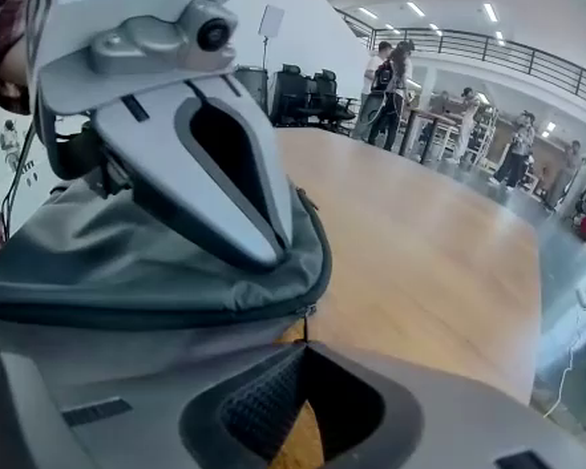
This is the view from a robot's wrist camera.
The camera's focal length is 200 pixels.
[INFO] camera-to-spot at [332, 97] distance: 3.14 m
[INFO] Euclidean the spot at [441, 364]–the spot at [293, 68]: 3.89 m
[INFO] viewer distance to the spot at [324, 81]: 3.05 m
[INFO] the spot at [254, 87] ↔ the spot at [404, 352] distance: 3.53 m
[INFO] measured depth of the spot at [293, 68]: 2.78 m
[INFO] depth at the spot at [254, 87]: 2.68 m
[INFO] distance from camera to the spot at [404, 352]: 0.12 m
